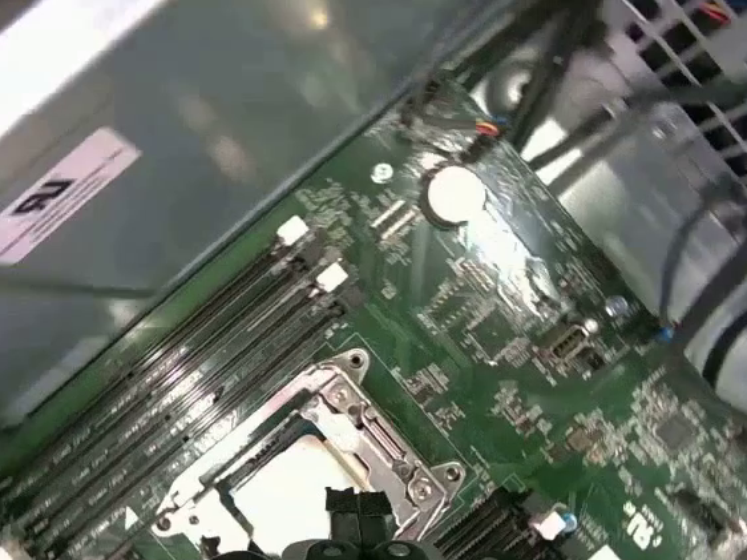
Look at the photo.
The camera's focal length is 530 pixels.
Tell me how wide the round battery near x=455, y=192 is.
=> 0.023 meters.
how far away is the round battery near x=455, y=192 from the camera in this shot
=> 0.191 meters.
